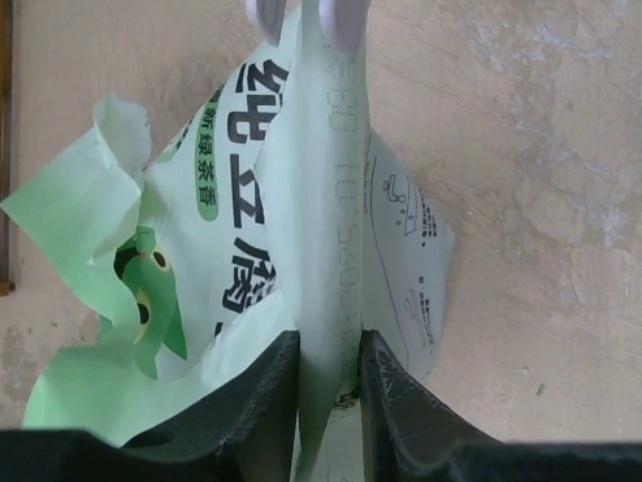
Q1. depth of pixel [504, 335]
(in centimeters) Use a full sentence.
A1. Pixel [504, 335] sits 27.7 centimeters from the camera.

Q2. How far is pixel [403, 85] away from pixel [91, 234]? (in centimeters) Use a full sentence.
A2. Between pixel [403, 85] and pixel [91, 234], the distance is 18.9 centimeters.

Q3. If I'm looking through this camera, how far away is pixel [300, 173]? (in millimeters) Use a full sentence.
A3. From the viewpoint of this photo, pixel [300, 173] is 119 millimeters away.

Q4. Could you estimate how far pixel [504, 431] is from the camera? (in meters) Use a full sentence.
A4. The z-distance from the camera to pixel [504, 431] is 0.277 meters.

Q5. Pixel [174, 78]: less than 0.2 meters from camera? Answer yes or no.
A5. no

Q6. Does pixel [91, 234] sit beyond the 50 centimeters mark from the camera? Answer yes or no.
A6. no

